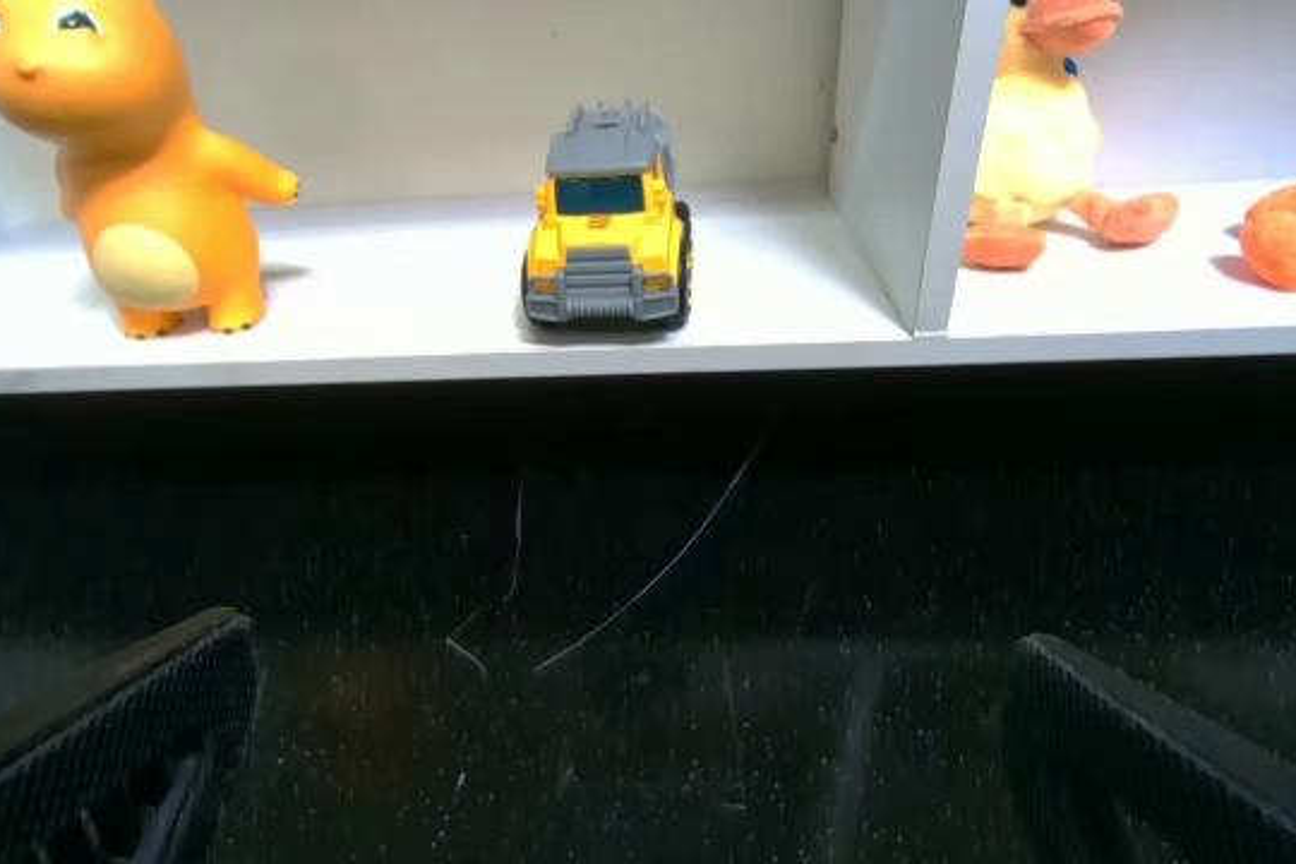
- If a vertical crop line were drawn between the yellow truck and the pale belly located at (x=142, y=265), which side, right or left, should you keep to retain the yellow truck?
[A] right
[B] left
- A
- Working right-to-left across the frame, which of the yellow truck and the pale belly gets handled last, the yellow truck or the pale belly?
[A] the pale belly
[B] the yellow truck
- A
